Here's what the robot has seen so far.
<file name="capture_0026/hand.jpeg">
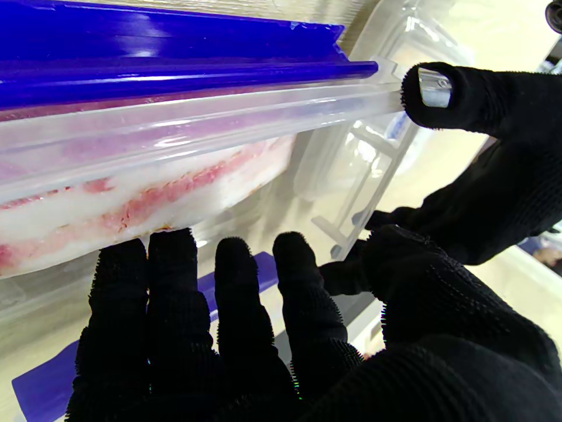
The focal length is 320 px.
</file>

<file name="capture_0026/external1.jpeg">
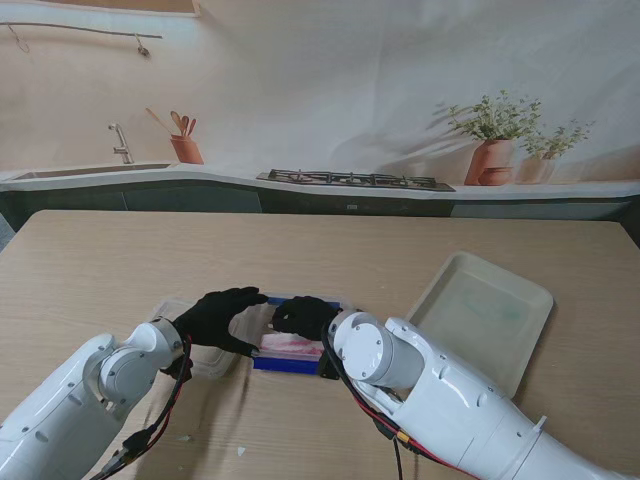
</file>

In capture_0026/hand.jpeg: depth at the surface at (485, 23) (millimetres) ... 304
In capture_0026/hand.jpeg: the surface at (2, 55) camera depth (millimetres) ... 71
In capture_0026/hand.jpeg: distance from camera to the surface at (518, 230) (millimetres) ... 138
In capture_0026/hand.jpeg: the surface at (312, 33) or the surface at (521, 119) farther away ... surface at (312, 33)
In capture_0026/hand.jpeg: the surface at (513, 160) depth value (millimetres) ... 129
